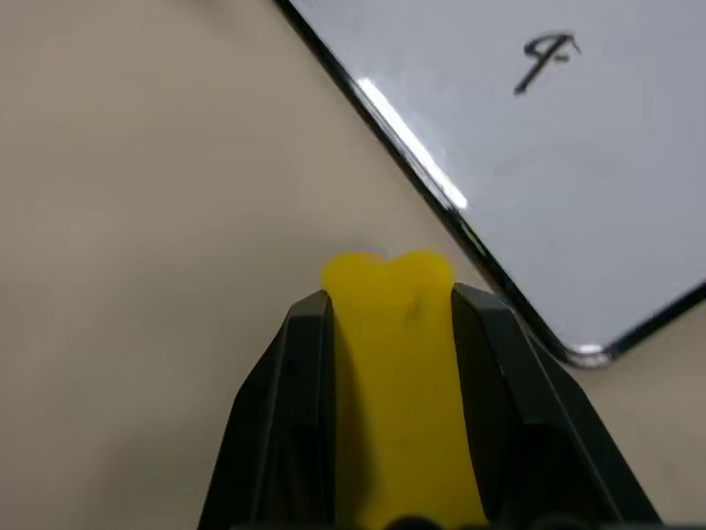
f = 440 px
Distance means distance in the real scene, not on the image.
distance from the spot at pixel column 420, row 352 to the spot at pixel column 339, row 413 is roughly two centimetres
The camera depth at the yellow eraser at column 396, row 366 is nine centimetres.
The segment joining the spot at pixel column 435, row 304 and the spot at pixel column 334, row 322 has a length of two centimetres.
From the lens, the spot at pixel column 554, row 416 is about six centimetres away.
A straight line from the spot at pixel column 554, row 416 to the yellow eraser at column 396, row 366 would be three centimetres long.
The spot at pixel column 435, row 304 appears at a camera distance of nine centimetres.
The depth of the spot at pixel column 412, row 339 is nine centimetres.
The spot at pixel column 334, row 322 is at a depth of nine centimetres.
